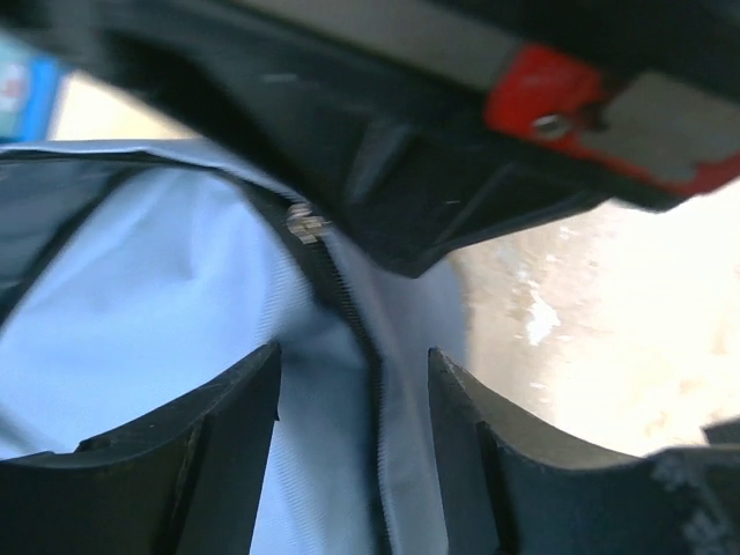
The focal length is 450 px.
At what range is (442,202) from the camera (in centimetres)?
8.3

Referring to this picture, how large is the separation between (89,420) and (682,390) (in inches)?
11.88

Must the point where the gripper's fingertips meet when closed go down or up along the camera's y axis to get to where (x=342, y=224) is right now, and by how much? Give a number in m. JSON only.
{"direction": "up", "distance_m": 0.037}

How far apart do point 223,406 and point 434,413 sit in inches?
2.45

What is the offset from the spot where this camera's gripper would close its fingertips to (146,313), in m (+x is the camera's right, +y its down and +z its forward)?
(-0.094, -0.010, 0.049)

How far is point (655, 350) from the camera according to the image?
0.230 meters

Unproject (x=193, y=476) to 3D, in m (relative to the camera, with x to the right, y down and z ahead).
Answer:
(-0.031, 0.033, 0.076)

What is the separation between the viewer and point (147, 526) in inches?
2.42

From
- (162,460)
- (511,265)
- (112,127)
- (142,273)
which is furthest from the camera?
(112,127)

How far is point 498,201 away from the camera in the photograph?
7.5 cm

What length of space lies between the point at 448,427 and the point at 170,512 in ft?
0.206

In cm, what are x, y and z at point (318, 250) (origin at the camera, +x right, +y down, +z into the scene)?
(-1.7, -0.9, 12.8)

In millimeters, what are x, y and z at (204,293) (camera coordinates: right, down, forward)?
(-71, 5, 183)

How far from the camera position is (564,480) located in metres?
0.044

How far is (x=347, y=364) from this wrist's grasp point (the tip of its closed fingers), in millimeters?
14

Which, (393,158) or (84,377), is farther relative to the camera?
(84,377)

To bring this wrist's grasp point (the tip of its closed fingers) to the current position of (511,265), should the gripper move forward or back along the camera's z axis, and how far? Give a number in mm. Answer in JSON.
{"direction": "forward", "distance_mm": 98}

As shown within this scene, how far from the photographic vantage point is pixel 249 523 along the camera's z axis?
11.0 centimetres

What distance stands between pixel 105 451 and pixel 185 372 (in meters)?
0.135

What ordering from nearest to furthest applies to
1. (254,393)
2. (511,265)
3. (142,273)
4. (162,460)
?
(162,460) < (254,393) < (142,273) < (511,265)

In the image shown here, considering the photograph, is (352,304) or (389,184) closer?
(389,184)

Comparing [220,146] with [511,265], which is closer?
[220,146]

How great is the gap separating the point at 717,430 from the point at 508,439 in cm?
21.8

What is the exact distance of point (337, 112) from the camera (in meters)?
0.066

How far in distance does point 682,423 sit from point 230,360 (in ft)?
0.741

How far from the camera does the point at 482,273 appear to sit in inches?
9.91

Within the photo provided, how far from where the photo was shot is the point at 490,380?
25.7cm
